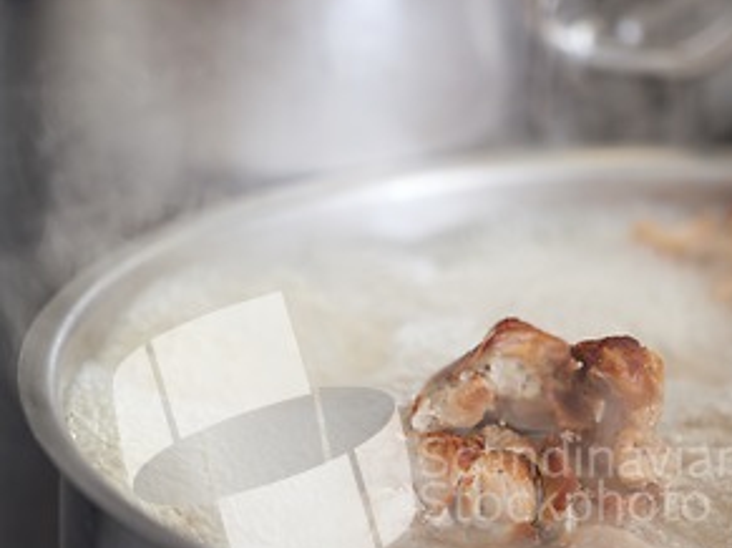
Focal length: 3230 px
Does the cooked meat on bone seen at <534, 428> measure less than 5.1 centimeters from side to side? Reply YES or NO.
NO
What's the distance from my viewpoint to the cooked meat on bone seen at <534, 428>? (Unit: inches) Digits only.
44
